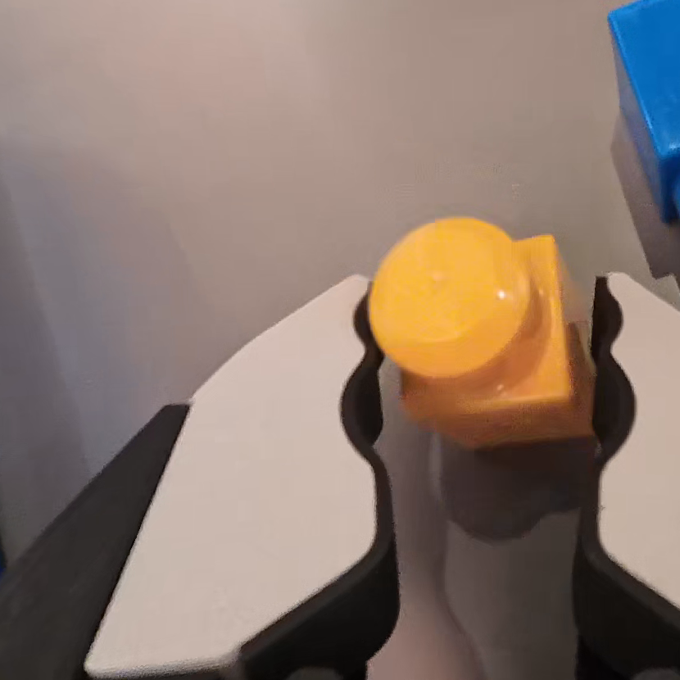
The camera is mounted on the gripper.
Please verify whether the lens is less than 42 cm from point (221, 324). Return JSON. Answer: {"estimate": true}
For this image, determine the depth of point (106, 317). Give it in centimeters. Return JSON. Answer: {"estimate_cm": 21.6}
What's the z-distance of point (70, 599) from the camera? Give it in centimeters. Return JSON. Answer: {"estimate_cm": 7.5}
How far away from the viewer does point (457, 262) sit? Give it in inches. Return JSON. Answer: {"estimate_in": 4.0}
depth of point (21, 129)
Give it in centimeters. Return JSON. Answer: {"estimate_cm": 26.1}
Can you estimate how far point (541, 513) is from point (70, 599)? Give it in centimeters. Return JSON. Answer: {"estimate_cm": 9.5}
